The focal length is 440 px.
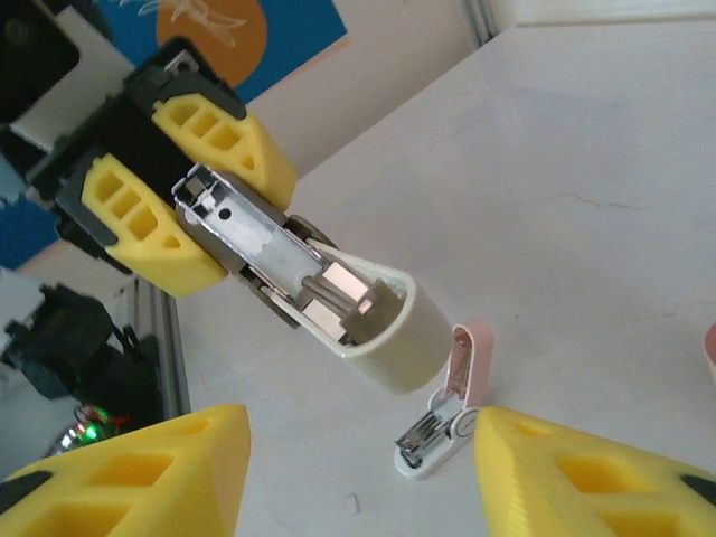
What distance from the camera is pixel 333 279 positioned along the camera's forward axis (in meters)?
0.124

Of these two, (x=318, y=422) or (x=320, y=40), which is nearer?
(x=318, y=422)

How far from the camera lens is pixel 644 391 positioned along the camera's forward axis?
25.5cm

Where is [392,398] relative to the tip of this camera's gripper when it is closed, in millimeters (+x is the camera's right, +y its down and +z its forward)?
(26, 66, 243)

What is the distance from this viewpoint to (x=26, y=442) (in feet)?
1.816

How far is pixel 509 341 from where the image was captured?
12.68 inches

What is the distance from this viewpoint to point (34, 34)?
14.8cm

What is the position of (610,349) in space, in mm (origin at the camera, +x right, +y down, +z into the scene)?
(165, 52, 282)

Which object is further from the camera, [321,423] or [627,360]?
[321,423]

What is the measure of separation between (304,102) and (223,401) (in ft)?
1.734

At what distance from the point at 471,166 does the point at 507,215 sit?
4.45 inches

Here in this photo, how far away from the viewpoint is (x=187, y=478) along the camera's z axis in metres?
0.063

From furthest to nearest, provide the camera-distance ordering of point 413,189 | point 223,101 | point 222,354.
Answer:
point 413,189 > point 222,354 > point 223,101

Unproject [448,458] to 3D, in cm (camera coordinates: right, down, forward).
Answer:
(6.0, 12.2, 28.3)

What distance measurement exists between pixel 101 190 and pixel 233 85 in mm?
604

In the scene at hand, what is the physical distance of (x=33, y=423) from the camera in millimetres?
581

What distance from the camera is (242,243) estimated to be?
13.8 cm

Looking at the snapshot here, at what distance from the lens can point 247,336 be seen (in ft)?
1.593

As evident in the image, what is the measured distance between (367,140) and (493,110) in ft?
0.678

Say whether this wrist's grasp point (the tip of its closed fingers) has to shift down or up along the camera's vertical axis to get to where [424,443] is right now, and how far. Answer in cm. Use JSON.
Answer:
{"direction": "down", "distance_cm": 7.7}

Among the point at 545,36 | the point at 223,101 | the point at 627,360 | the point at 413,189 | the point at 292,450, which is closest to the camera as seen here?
the point at 223,101

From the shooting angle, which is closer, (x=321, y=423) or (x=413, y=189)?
(x=321, y=423)

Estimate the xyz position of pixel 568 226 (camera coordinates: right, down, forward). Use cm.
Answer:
(18.1, -3.6, 37.2)

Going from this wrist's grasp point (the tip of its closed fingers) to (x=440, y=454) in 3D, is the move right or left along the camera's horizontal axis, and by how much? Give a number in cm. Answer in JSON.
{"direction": "right", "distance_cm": 5.2}

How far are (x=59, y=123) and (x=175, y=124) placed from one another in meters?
0.054

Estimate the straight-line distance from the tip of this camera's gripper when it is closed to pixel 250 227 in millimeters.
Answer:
74

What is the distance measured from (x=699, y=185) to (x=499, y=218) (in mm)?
155
